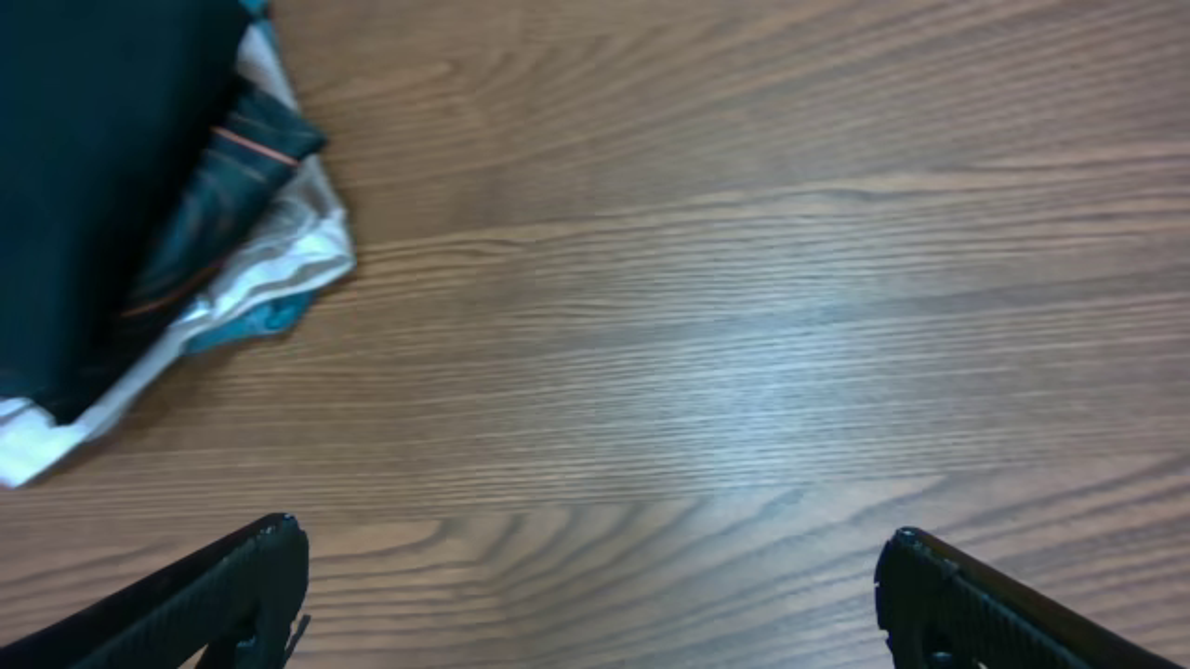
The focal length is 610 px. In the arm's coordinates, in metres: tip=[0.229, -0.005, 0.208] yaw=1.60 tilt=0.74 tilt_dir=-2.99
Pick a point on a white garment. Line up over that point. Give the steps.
White garment: pixel (294, 257)
Going straight down, the gripper lands at: (643, 520)
Error right in the image ≈ -0.183 m
Error up in the image ≈ 0.134 m
Image right, in the arm's axes = (cos(yaw), sin(yaw)) = (cos(1.60), sin(1.60)) = (-0.029, 1.000)
Image up, in the arm's axes = (-sin(yaw), cos(yaw)) = (-1.000, -0.029)
Move = error right * image right + error up * image up = -0.183 * (-0.029, 1.000) + 0.134 * (-1.000, -0.029) = (-0.129, -0.187) m
Target = tip + move = (0.229, -0.005) + (-0.129, -0.187) = (0.100, -0.192) m
Distance to move = sqrt((-0.129)^2 + (-0.187)^2) = 0.227 m
Lined up before the move (within 0.02 m)? 0.227 >= 0.02, so no
